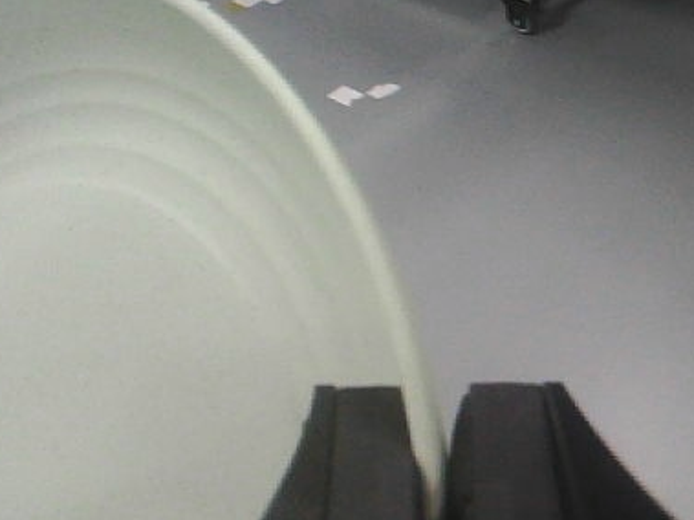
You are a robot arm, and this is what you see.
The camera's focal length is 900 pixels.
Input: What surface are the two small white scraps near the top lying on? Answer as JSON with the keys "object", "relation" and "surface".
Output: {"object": "two small white scraps", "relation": "on", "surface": "grey floor"}
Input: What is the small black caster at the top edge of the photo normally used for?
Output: It lets a piece of furniture or equipment roll across the floor.
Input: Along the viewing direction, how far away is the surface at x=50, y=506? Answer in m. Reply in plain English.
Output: That's 0.18 metres.
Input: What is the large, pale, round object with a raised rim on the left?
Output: A plate or shallow bowl
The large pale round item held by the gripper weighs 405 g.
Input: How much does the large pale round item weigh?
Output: 405 g
